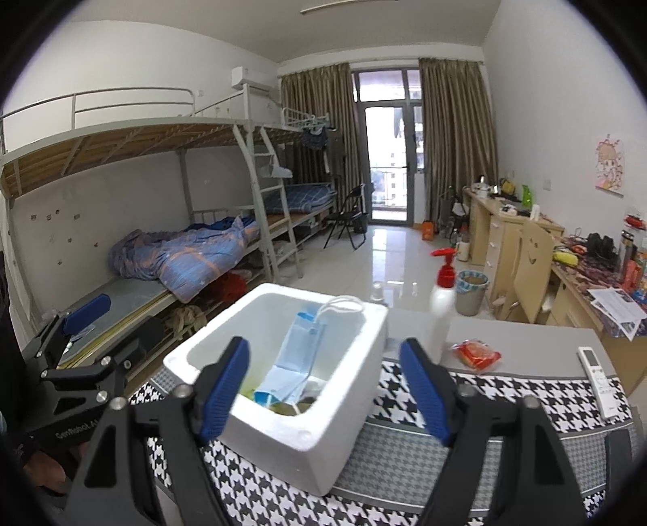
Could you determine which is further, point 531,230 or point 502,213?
point 502,213

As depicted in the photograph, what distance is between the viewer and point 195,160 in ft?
7.55

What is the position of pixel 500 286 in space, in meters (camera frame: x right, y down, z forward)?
(1.317, 0.081, 1.517)

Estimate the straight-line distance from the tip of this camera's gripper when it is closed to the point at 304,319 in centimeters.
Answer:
15.2

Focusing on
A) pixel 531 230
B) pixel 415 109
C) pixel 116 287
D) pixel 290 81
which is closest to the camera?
pixel 531 230

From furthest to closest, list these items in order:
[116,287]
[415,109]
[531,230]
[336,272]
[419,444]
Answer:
[415,109], [336,272], [116,287], [531,230], [419,444]

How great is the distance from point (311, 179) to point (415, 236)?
6.174 ft

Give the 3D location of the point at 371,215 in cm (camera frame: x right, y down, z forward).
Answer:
(77.4, -99.5, 396.0)

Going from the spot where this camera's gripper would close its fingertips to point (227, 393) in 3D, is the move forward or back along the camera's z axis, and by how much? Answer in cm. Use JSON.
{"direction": "back", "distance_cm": 4.4}

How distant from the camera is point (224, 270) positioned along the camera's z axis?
147.1cm

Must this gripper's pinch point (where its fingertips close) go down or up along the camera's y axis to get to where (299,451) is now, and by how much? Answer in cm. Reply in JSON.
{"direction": "down", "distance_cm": 7.4}

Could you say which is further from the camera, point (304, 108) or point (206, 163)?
point (304, 108)

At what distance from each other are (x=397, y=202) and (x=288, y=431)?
156.89 inches

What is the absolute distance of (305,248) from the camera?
3136mm

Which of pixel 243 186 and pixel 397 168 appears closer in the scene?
pixel 243 186

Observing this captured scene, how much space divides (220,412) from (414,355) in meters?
0.08

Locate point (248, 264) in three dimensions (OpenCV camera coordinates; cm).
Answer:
(-79.3, -12.0, 252.4)

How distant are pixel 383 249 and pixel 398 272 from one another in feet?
2.18

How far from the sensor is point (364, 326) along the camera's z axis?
23.7 centimetres

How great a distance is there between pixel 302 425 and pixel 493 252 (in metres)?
1.99

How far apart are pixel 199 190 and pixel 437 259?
2801mm

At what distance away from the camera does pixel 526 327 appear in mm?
402

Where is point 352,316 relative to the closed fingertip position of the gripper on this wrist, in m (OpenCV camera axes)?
(0.030, 0.008, 0.136)

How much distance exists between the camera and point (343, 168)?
356.6cm

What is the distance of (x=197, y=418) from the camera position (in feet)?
0.21

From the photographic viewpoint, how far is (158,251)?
142.1 centimetres

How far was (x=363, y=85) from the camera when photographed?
3.07 m
